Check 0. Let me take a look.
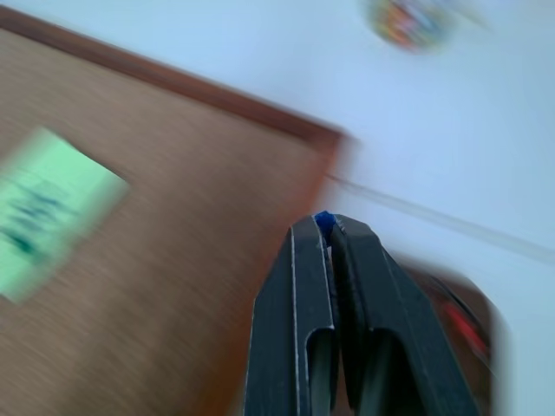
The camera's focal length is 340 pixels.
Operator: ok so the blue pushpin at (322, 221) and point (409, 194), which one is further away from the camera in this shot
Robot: point (409, 194)
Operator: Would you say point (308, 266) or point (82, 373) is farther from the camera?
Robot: point (82, 373)
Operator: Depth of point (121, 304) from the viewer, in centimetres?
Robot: 15.1
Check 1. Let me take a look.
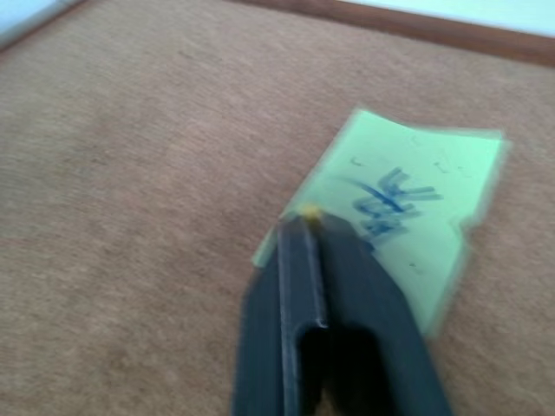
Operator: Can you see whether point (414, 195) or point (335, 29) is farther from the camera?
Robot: point (335, 29)
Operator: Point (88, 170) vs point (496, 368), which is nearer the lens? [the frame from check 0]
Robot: point (496, 368)
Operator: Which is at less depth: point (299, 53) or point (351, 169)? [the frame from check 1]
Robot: point (351, 169)
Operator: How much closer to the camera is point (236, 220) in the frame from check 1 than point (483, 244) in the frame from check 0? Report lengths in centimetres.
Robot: 7.9
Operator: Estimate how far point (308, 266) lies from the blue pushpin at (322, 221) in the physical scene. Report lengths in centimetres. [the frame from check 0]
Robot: 2.6
